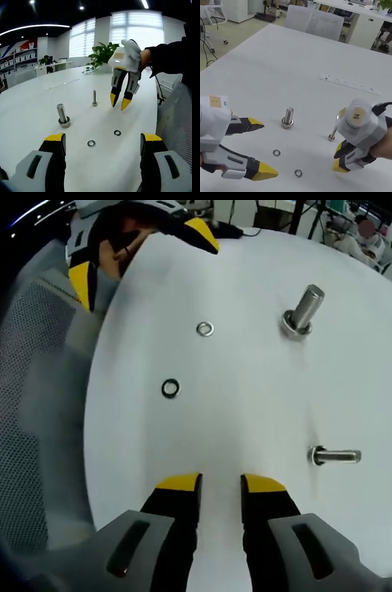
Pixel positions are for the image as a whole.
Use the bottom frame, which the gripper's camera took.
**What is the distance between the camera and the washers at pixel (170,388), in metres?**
I'd estimate 0.163 metres.

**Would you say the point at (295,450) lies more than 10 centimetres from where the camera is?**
yes

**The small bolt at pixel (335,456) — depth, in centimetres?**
Depth: 9.4 centimetres.

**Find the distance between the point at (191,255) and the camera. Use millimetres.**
Estimated at 229 millimetres.

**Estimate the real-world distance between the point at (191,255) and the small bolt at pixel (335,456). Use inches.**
Roughly 13.5 inches.

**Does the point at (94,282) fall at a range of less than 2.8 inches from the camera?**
no

